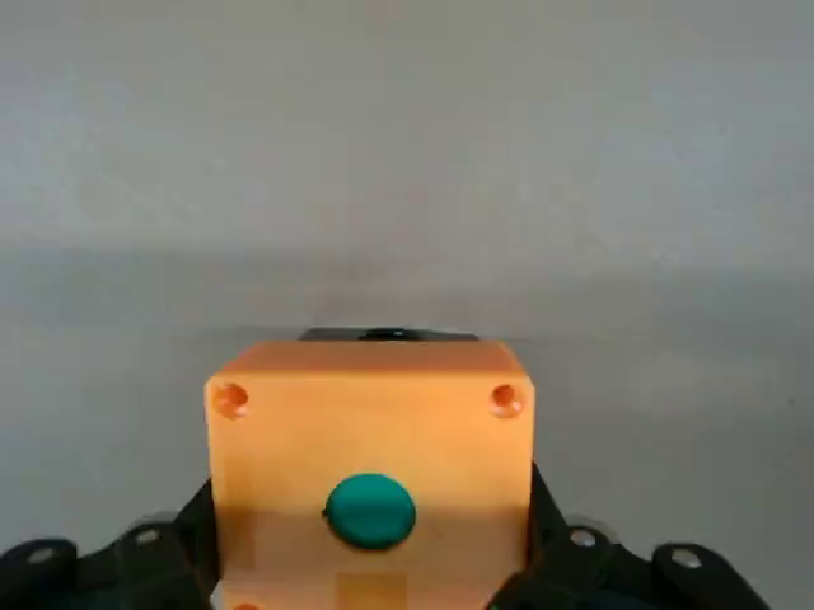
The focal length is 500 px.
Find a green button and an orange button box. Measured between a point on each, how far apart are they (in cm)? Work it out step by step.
Green button: at (370, 512), depth: about 11.8 cm
Orange button box: at (370, 445), depth: about 11.6 cm
Gap across the image: about 1.7 cm
Depth gap = 11.8 - 11.6 = 0.2 cm
Total distance = sqrt(gap across the image^2 + depth gap^2) = sqrt(1.7^2 + 0.2^2) = 1.7 cm
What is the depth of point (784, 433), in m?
0.200
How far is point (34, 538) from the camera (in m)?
0.207
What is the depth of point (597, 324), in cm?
19.3
